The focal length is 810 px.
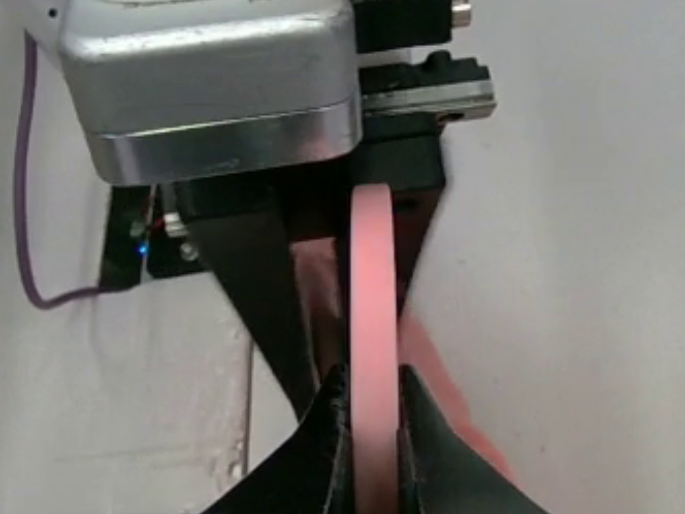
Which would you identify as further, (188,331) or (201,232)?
(188,331)

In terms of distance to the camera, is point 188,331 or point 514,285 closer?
point 514,285

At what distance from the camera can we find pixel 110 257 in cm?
62.8

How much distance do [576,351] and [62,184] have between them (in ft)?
1.41

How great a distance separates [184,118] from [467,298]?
434 millimetres

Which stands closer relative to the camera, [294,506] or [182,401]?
[294,506]

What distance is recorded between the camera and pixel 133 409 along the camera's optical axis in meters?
0.57

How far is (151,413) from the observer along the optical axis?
1.837 ft

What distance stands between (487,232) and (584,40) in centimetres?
17.0

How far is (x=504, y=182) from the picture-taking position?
0.56 m

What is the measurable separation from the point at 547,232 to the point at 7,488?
1.344 ft

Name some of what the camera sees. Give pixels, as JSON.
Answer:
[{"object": "hanger", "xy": [372, 273]}]

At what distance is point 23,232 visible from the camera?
662 millimetres

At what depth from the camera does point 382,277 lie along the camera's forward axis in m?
0.12

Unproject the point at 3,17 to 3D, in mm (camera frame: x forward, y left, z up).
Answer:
(783, 320, 226)

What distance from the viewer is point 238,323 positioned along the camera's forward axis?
57.1 centimetres

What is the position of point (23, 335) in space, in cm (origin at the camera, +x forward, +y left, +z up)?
(62.0, 23.9, -5.9)

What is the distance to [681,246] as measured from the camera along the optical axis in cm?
50.6
